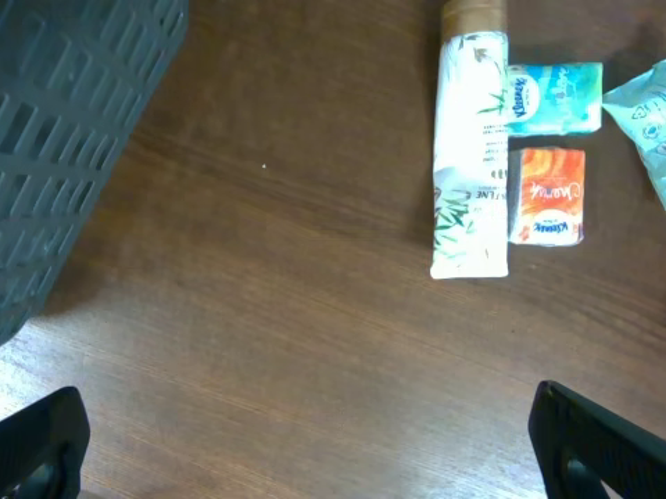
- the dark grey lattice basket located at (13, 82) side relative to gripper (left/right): Left
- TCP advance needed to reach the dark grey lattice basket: 0.141 meters
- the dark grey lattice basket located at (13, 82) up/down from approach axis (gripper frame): Up 0.052 meters
